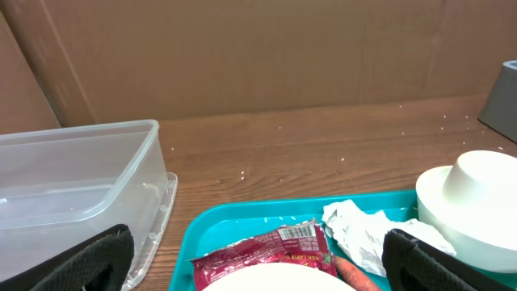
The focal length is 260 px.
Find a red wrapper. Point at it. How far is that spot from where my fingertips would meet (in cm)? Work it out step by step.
Where the fingertips would meet: at (256, 239), depth ≈ 9.5 cm
Red wrapper: at (266, 247), depth ≈ 25.5 cm
Ahead = object depth - fingertip depth = 25.5 - 9.5 = 16.0 cm
Right of the fingertips ≈ 0.8 cm
Down from the fingertips ≈ 6.5 cm
Distance = √(ahead² + right² + down²) = √(16.0² + 0.8² + 6.5²) = 17.3 cm
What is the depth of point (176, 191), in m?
0.391
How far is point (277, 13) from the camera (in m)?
0.504
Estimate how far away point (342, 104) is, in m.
0.602
